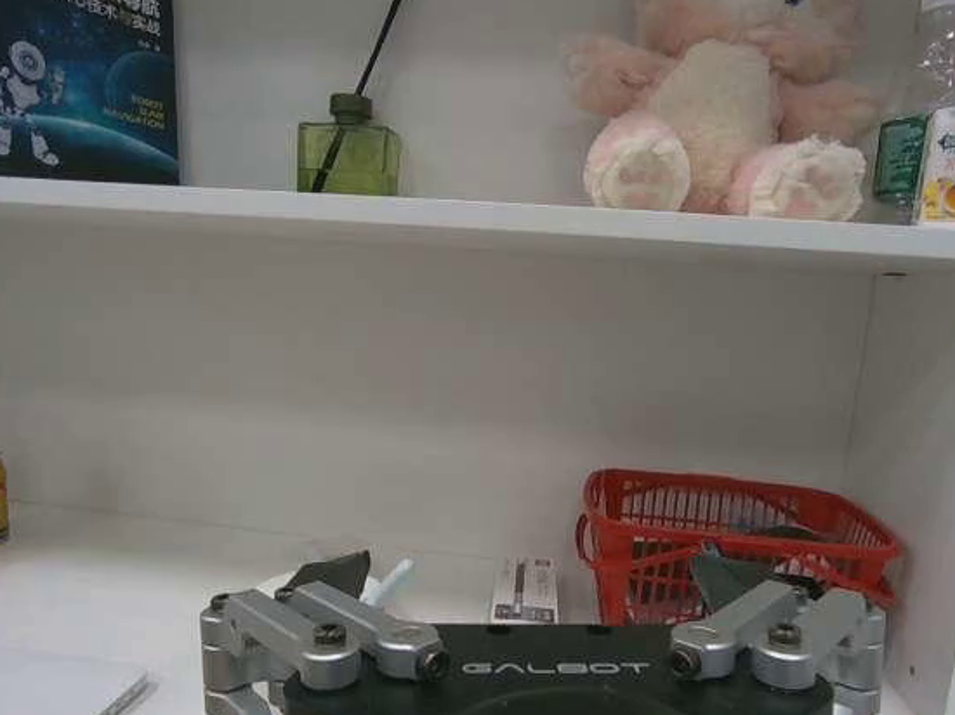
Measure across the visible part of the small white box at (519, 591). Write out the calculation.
True size ≈ 5.6 cm
Endpoints: (493, 591), (556, 591)
Size in pixels = 556 − 493 = 63 px
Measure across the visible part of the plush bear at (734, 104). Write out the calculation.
True size ≈ 23.1 cm
Endpoints: (579, 104), (875, 104)
Size in pixels = 875 − 579 = 296 px
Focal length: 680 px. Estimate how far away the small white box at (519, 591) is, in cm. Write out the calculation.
Depth = focal length × true size ÷ size in pixels = 680 × 5.6 ÷ 63 = 60.4 cm
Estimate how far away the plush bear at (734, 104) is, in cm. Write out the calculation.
Depth = focal length × true size ÷ size in pixels = 680 × 23.1 ÷ 296 = 53.1 cm
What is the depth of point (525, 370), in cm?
70.0
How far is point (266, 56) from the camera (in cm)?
68.1
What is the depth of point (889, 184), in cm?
49.6
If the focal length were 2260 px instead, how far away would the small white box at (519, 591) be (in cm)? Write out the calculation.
Depth = focal length × true size ÷ size in pixels = 2260 × 5.6 ÷ 63 = 200.9 cm
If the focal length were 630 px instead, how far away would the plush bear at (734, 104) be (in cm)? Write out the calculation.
Depth = focal length × true size ÷ size in pixels = 630 × 23.1 ÷ 296 = 49.2 cm
